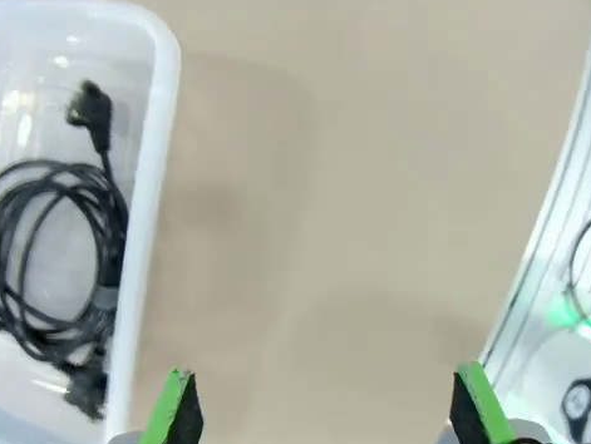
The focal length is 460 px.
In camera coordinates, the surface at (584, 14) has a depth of 35.0 centimetres.
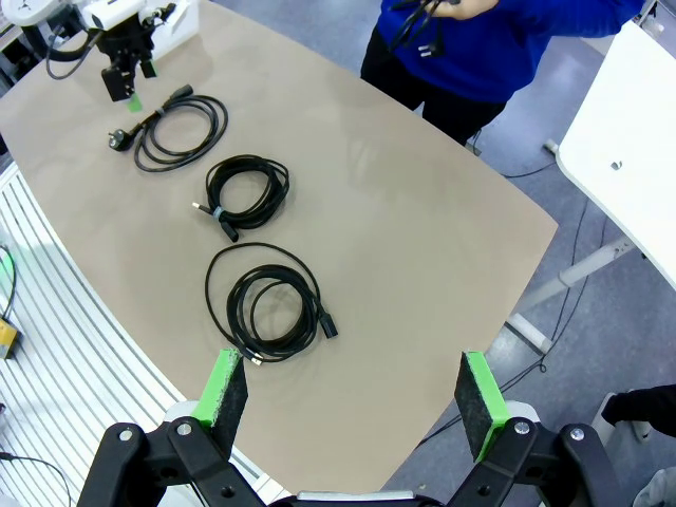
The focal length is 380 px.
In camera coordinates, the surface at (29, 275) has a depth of 64.8 centimetres.
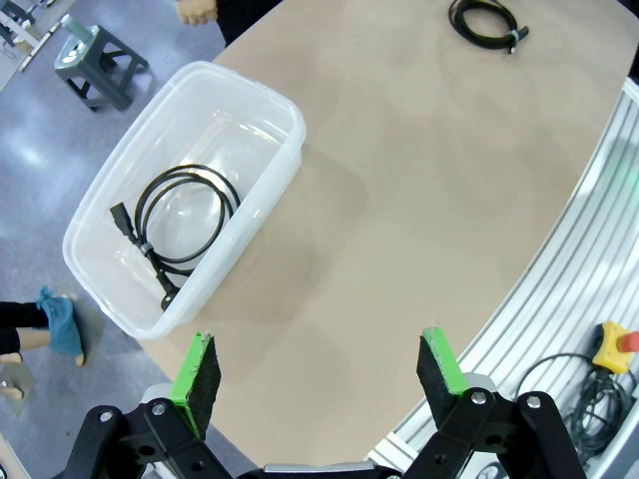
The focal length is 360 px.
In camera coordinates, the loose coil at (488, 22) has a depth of 51.0 centimetres.
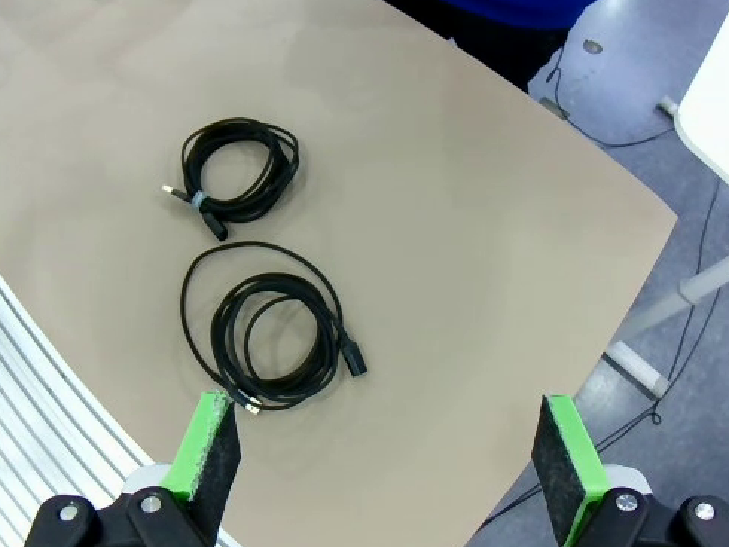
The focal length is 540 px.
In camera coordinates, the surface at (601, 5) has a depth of 193.3 centimetres.
